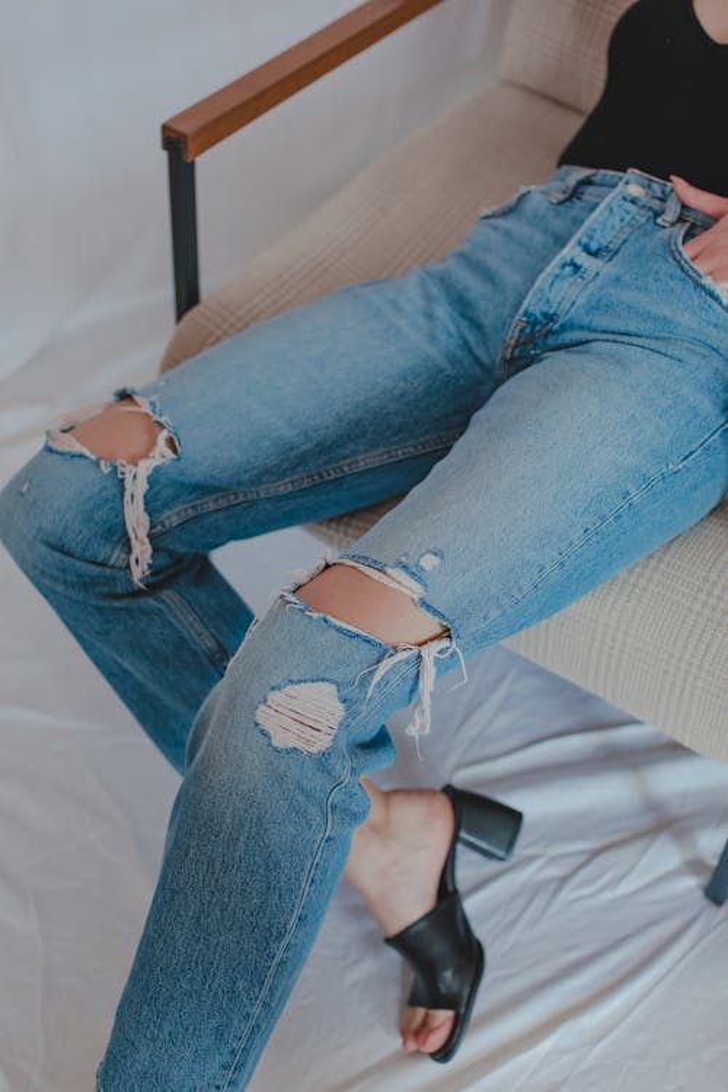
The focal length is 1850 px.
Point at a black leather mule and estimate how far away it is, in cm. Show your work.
Pixel: (449, 922)
Endpoints: (428, 1056), (484, 797)
Apparent size = √((484 − 428)² + (1056 − 797)²) = 265 px
True size ≈ 22.0 cm
Depth = focal length × true size / apparent size = 1850 × 22.0 / 265 = 153.6 cm
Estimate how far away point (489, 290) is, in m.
1.55
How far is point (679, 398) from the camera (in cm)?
140.5
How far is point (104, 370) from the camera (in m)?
2.15
